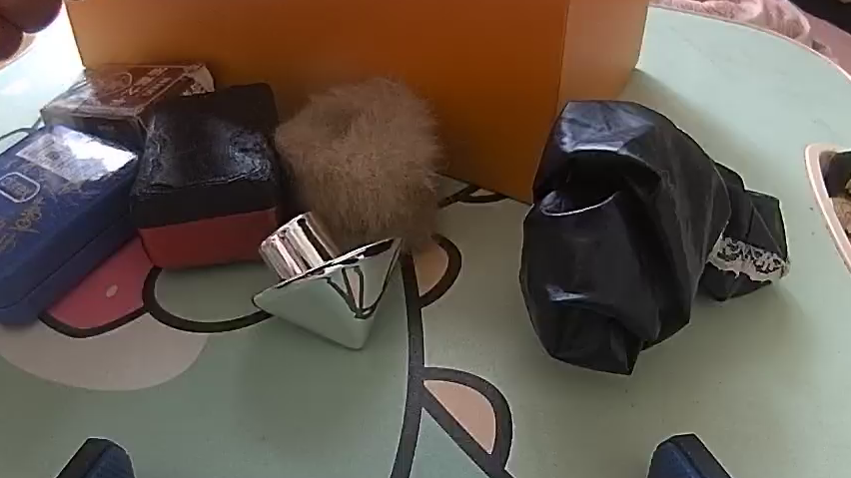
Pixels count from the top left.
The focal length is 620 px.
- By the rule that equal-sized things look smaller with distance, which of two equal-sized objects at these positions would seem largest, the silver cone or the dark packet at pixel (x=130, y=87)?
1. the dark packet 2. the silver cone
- 2
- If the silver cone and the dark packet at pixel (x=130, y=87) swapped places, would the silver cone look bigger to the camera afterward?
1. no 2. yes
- 1
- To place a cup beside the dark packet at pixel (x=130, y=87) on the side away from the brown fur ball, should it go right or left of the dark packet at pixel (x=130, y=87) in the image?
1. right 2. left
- 2
